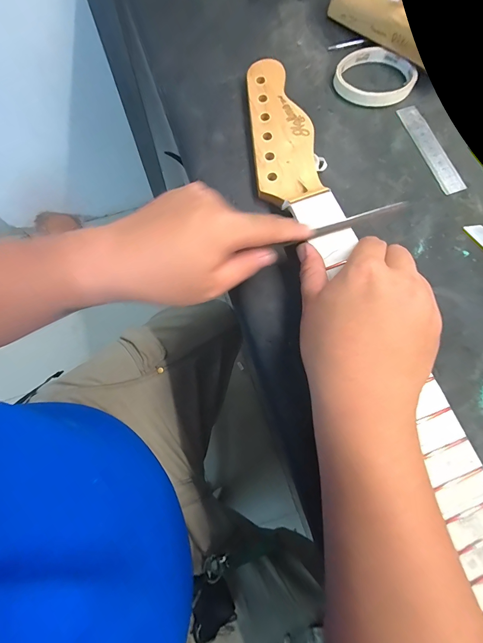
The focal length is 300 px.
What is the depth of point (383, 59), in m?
0.349
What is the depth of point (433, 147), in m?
0.333
